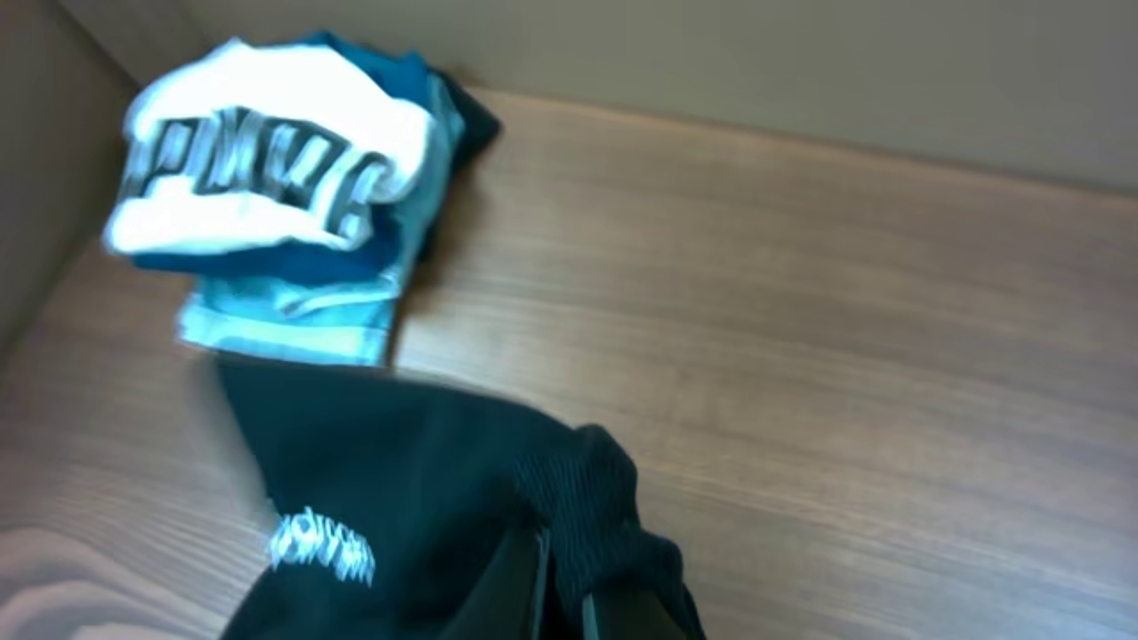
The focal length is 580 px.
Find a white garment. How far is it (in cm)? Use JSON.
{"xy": [216, 162], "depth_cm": 46.7}
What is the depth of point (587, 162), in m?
0.617
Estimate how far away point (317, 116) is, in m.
0.481
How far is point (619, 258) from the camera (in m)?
0.567
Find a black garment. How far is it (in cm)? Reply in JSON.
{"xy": [546, 539], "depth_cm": 7.7}
